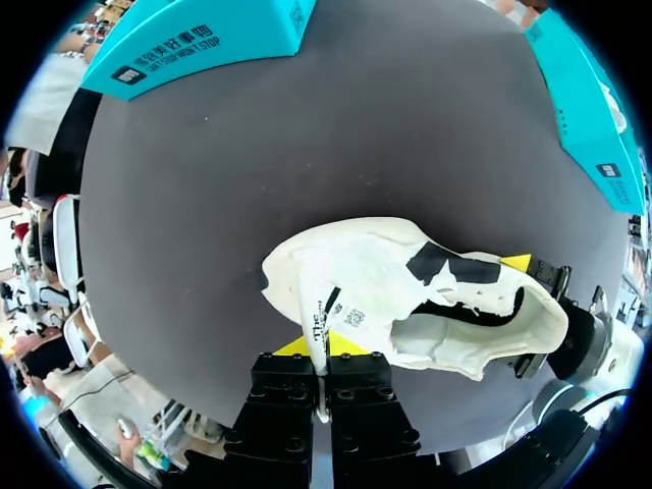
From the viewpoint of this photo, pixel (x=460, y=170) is 18.2 centimeters away.
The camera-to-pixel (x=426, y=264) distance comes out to 15.0 centimeters.
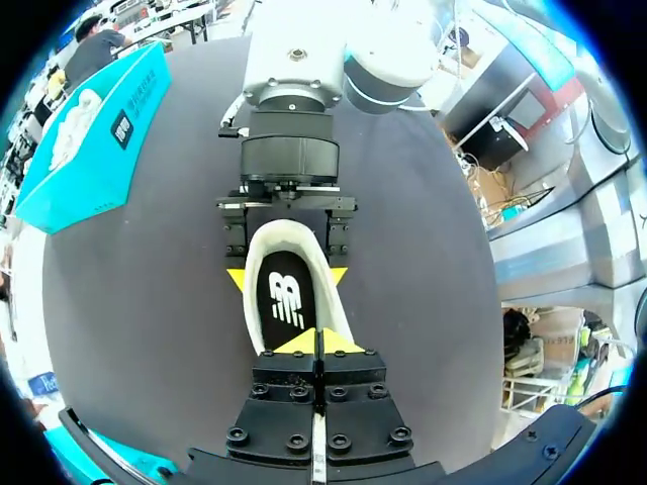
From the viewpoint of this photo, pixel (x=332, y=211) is 19.5 centimeters away.
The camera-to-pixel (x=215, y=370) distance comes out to 20.3 centimeters.
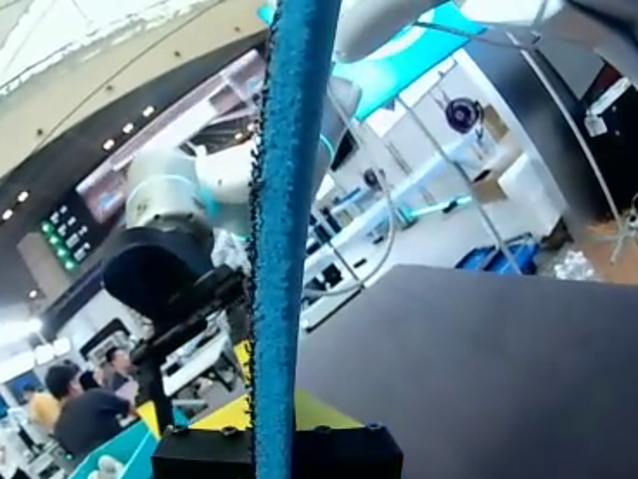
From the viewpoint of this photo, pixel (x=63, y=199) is 545.7 centimeters away.
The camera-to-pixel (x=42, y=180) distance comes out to 495.9 centimeters.
